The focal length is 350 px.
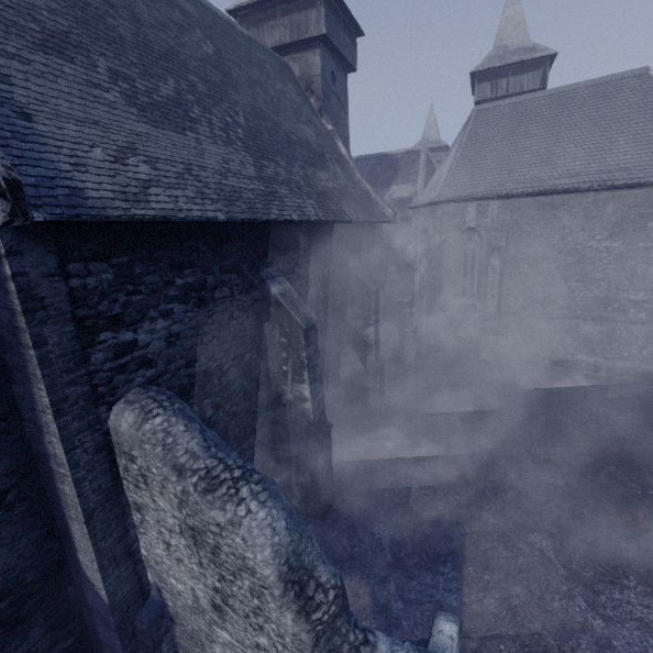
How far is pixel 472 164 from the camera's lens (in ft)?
55.7

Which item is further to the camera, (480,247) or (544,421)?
(480,247)

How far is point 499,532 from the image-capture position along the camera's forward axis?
25.4ft

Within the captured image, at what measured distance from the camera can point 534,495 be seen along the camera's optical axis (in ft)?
28.6

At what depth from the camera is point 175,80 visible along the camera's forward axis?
705 cm

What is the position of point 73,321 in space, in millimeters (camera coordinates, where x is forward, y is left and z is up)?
(4123, 2951, 57)

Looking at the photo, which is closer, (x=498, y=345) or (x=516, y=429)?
(x=516, y=429)

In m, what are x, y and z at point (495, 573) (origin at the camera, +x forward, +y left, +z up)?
(6.86, -3.32, -4.84)

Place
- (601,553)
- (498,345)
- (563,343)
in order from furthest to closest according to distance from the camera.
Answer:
(498,345), (563,343), (601,553)

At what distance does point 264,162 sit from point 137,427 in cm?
666

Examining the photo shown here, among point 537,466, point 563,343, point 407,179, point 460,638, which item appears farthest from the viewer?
point 407,179

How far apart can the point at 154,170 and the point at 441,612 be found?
289 inches

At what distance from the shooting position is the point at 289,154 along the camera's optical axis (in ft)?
32.9

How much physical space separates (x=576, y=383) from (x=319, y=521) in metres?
12.4

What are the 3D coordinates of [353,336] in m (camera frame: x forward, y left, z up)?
(11.55, -0.89, -0.34)

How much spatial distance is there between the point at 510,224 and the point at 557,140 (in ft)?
13.1

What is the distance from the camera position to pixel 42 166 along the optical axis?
3803mm

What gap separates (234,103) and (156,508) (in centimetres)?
887

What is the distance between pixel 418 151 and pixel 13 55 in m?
24.2

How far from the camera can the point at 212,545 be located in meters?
4.04

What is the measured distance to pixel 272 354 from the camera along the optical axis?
7.68 m

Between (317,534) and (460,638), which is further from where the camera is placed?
(317,534)

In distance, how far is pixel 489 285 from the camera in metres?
15.8
